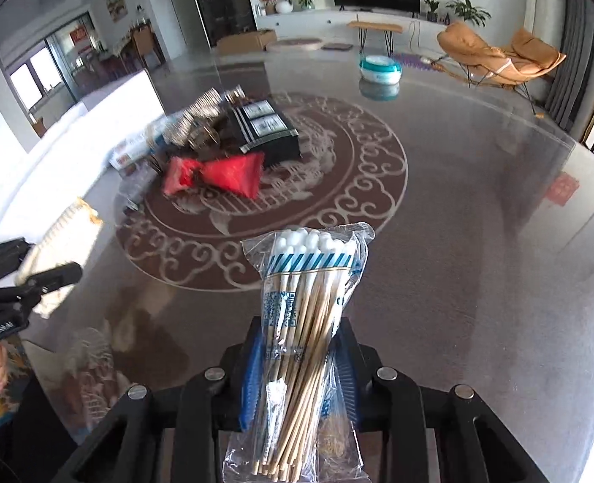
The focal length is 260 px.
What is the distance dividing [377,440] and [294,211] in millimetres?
183

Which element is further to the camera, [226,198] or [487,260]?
[226,198]

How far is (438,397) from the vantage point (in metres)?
0.064

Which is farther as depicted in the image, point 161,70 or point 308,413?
point 161,70

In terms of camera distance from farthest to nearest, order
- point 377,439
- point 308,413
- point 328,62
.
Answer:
point 328,62
point 377,439
point 308,413

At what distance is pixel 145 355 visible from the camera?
0.162m

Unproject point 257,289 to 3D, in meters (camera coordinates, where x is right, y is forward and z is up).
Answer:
(-0.028, 0.183, -0.034)

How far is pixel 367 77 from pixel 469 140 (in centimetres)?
20.9

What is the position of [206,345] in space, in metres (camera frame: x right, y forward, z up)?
(-0.064, 0.163, -0.072)

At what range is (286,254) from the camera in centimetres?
12.5

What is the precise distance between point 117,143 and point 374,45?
8.515 ft

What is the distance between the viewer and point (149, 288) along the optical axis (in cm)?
19.5

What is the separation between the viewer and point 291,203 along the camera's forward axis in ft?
0.736

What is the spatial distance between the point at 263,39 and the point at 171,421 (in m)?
3.083

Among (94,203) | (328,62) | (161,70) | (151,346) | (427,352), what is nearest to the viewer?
(427,352)

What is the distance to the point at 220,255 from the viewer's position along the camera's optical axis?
8.02 inches

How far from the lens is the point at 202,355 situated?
0.520 feet

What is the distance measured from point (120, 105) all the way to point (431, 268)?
1.648 feet

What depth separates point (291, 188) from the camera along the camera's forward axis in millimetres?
235

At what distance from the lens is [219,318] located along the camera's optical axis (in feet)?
0.568

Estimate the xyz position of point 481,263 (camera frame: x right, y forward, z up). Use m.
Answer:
(0.146, 0.167, -0.015)

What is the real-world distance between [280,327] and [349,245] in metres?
0.051
